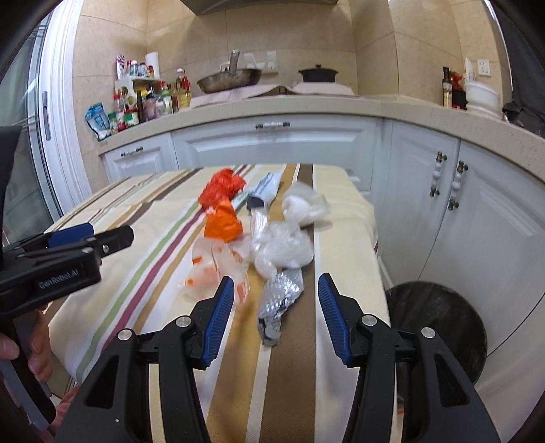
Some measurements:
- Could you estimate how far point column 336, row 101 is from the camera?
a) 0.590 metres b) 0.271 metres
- a) 0.590 metres
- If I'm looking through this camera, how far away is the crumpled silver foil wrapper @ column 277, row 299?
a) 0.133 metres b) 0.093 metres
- a) 0.133 metres
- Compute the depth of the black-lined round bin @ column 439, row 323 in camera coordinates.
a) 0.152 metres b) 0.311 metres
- b) 0.311 metres
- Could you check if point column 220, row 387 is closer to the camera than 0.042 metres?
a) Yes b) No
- b) No
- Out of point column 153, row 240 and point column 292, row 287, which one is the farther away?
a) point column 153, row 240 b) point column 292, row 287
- a) point column 153, row 240
